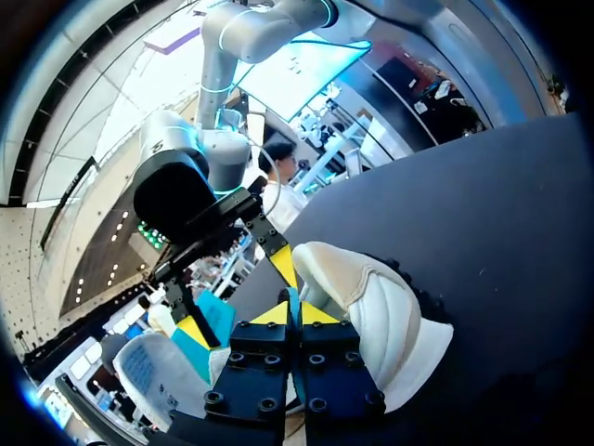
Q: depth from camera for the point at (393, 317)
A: From the look of it, the point at (393, 317) is 82 mm from the camera.
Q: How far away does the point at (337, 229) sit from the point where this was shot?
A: Along the camera's viewing axis, the point at (337, 229) is 439 mm out.
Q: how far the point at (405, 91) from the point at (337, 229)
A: The actual distance between the point at (405, 91) and the point at (337, 229) is close to 1812 mm.
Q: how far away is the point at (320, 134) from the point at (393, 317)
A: The distance separating the point at (393, 317) and the point at (320, 134) is roughly 2455 mm.
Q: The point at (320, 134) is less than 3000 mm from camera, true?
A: Yep.
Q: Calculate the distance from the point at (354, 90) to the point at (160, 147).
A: Measured point to point, the point at (354, 90) and the point at (160, 147) are 1829 mm apart.
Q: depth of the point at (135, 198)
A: Relative to the camera, the point at (135, 198) sits at a depth of 116 mm.
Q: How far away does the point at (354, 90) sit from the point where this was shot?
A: From the viewpoint of this photo, the point at (354, 90) is 1420 mm away.
